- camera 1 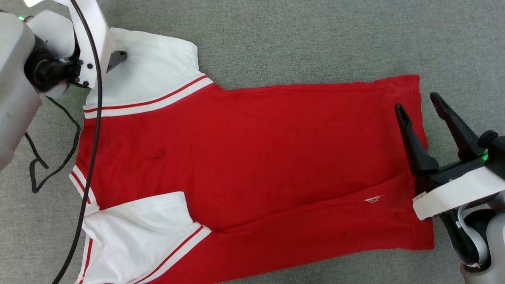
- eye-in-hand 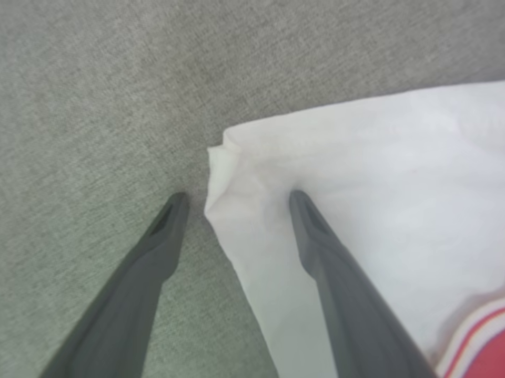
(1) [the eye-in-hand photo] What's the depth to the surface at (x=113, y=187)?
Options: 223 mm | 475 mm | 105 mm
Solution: 105 mm
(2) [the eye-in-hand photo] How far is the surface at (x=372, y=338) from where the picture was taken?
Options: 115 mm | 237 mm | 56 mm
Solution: 56 mm
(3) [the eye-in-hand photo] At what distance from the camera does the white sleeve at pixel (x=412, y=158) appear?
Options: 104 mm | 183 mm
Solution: 104 mm
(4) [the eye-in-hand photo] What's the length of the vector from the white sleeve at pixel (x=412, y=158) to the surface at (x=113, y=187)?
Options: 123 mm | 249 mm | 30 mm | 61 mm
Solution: 123 mm
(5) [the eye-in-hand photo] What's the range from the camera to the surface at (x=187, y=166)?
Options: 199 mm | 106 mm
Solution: 106 mm
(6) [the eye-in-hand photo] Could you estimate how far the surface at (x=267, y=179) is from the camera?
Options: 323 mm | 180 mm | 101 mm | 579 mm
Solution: 101 mm
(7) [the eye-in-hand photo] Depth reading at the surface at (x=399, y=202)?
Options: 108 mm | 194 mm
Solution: 108 mm
